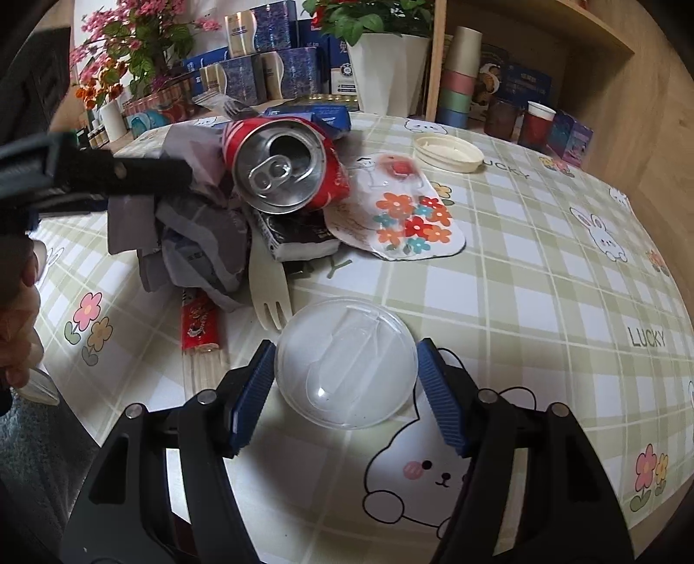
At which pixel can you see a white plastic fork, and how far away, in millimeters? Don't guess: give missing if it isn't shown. (269, 286), 150 millimeters
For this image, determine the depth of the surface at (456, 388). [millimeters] 76
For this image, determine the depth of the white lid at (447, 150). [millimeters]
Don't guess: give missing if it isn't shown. 308
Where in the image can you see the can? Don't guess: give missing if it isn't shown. (282, 165)
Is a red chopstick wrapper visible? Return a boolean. True
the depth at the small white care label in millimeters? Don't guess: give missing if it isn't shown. missing
